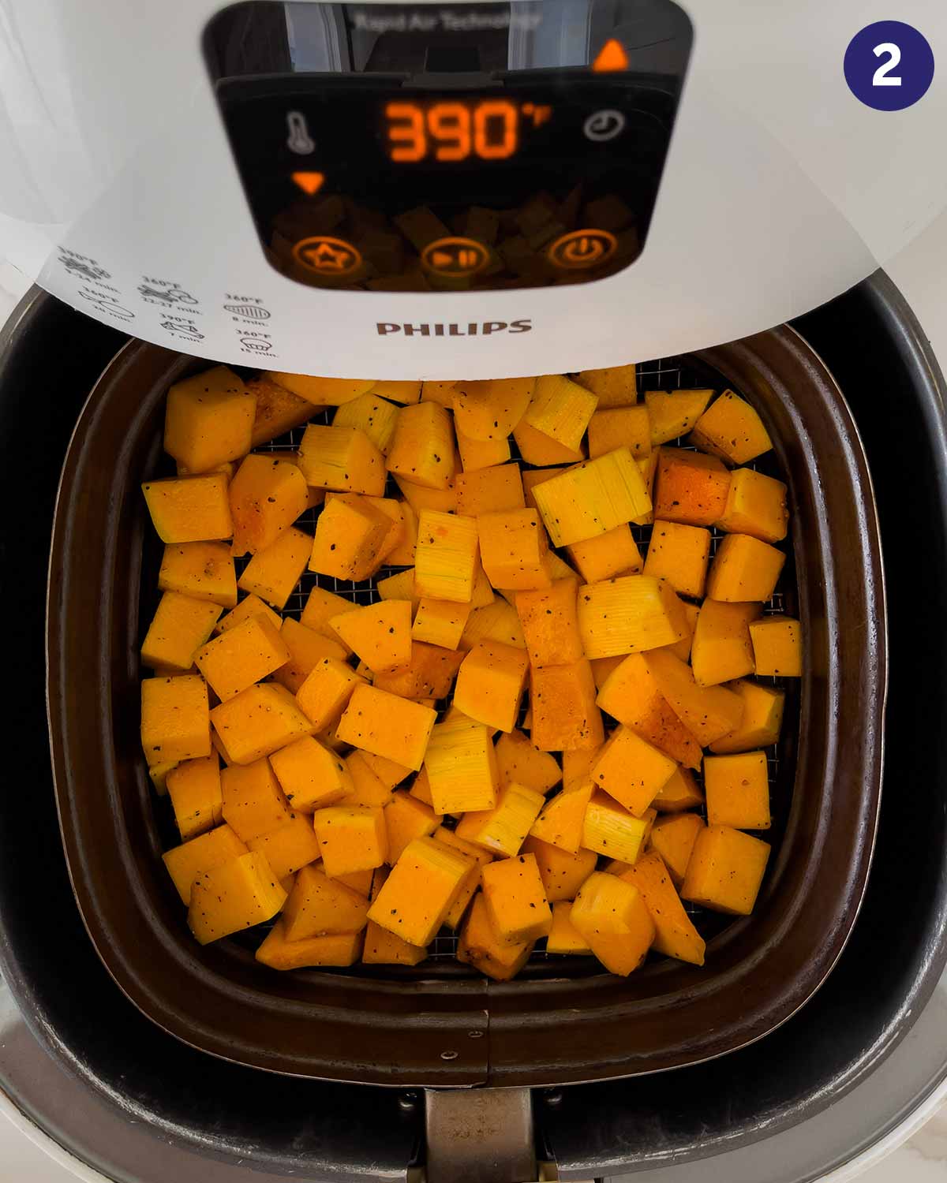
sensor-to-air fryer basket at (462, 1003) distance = 37.5 cm.
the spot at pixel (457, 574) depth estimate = 38.0 cm.
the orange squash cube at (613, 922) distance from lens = 37.1 cm.
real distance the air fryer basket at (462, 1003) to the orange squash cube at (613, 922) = 4.7 cm.
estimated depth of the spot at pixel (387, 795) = 39.1 cm.
